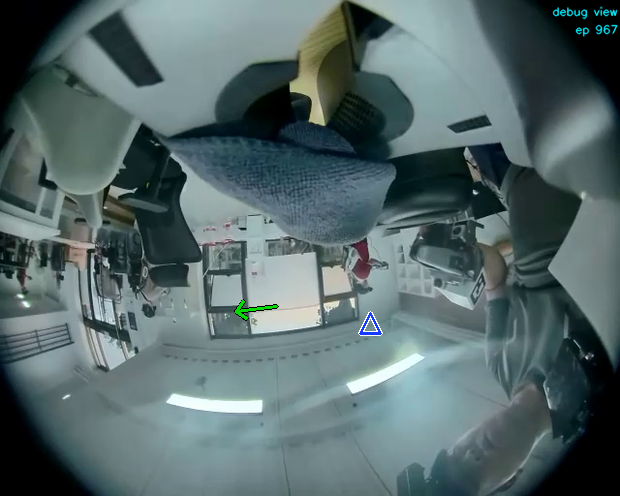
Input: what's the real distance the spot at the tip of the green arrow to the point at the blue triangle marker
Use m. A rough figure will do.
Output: ~3.2 meters
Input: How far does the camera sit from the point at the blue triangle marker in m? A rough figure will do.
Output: ~3.3 meters
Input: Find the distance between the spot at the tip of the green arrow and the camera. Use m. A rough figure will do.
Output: ~2.9 meters
